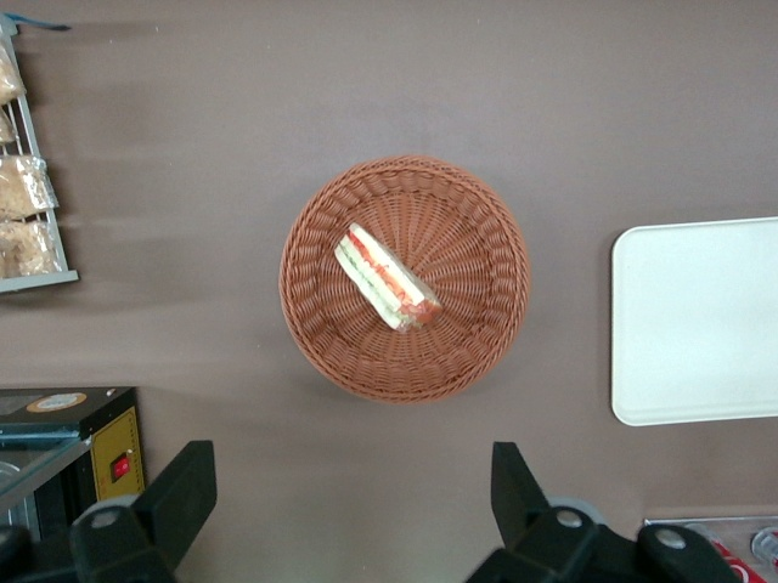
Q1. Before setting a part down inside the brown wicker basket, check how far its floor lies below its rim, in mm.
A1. 46

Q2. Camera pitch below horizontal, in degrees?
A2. 82

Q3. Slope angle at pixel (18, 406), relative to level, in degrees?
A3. 88

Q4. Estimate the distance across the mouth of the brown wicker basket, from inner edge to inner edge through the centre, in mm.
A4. 274

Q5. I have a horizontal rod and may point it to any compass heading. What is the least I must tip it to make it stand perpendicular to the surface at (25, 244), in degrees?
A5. 77

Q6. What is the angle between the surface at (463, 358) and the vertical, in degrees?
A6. 41

